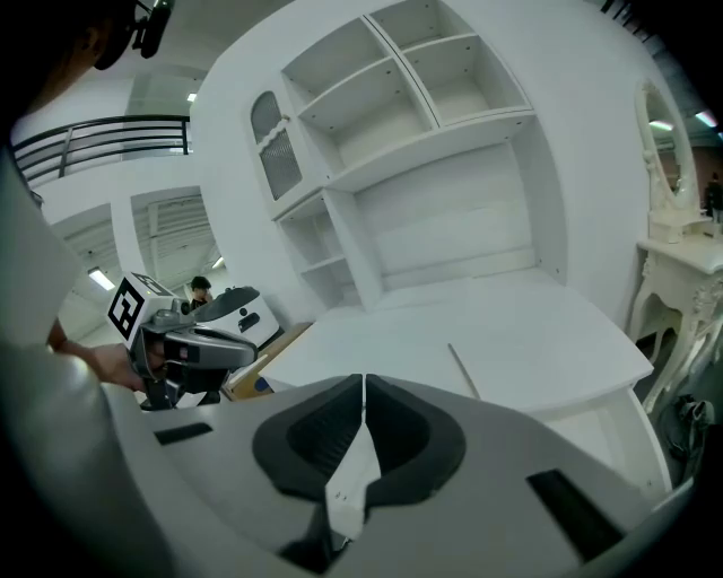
In this picture, how far from the camera is point (318, 235)?
A: 88cm B: 42cm
A

Give me the range from the camera to point (503, 301).
A: 42cm B: 178cm C: 365cm D: 87cm
A

Give me the depth of point (503, 234).
A: 80cm B: 55cm
B

Is point (517, 349) farther from the camera than point (512, 257)?
A: No B: Yes
A

What distance separates point (477, 332) from the camera?
A: 36cm B: 17cm
A

Camera-to-point (232, 222) range?
A: 47cm B: 122cm C: 196cm D: 76cm
B

If you measured straight from point (477, 332) to point (503, 301) with a ruler, what would you get?
A: 154cm B: 73cm C: 16cm D: 35cm
C

